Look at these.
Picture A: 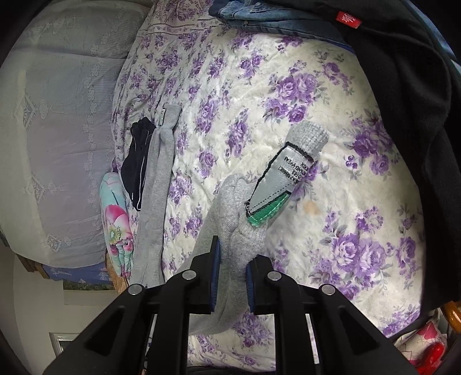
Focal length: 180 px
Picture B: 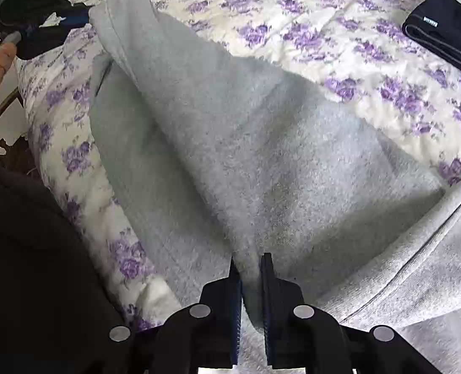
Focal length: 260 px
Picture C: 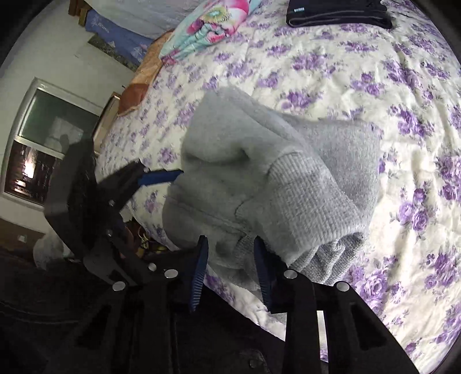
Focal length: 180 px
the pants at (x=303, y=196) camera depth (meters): 0.086
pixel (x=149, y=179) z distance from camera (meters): 0.206
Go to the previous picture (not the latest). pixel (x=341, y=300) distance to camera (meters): 0.141
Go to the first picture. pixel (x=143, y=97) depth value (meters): 0.507
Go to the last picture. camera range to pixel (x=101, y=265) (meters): 0.129
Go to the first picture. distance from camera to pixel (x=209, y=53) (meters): 0.268
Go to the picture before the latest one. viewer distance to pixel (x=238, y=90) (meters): 0.245
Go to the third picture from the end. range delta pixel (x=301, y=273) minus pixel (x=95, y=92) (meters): -0.314
